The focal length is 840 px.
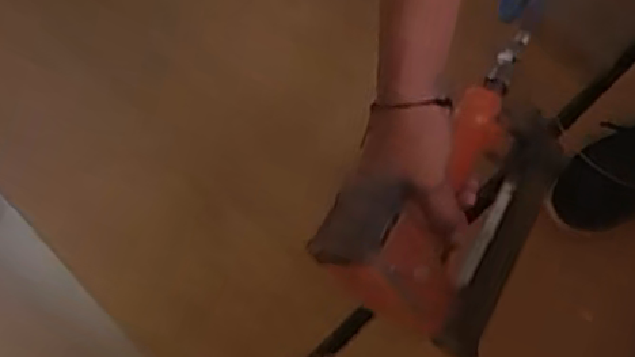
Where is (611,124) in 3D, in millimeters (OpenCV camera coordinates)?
(345, -65, 959)

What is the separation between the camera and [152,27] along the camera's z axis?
1234mm

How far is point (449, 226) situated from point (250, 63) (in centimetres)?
82.1

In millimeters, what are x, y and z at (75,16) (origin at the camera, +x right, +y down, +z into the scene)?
(-312, -209, 1148)

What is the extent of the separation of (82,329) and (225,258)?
9.02 inches

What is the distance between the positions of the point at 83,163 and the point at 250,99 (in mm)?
326

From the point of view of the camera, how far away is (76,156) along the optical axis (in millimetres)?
1076

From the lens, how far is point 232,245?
1.289 m

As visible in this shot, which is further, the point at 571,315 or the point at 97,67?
the point at 97,67

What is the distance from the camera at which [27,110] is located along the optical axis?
3.351ft

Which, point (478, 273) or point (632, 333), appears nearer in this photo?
point (478, 273)

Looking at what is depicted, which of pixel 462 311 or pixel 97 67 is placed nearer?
pixel 462 311

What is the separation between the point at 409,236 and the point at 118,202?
0.668 meters

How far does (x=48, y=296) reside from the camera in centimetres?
112.5

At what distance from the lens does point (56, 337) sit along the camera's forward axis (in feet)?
3.695

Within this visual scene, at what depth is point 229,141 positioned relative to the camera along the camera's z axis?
1.287 m

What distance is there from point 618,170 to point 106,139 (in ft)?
2.118

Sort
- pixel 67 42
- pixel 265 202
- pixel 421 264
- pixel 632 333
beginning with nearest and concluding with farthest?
pixel 421 264, pixel 632 333, pixel 67 42, pixel 265 202

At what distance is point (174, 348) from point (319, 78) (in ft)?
1.702

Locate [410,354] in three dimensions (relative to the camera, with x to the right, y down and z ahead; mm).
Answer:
(103, 195, 911)

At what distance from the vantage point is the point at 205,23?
132.0 centimetres

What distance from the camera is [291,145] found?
4.507 feet

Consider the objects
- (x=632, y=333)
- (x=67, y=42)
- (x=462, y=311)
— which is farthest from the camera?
(x=67, y=42)
